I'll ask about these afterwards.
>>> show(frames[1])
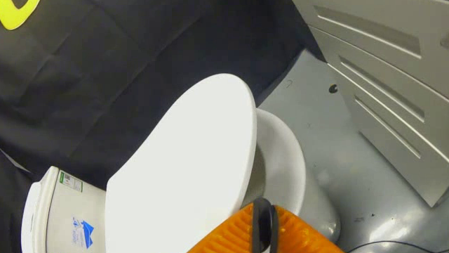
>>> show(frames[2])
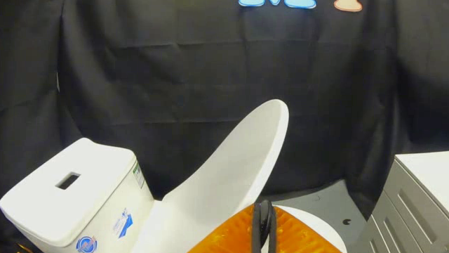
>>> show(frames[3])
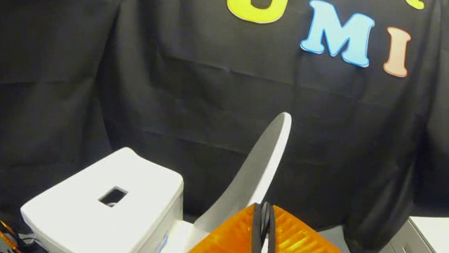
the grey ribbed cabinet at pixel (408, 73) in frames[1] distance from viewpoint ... 17.1 cm
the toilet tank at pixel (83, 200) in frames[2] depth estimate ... 33.1 cm
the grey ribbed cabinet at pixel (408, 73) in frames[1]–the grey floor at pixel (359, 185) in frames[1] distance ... 46.2 cm
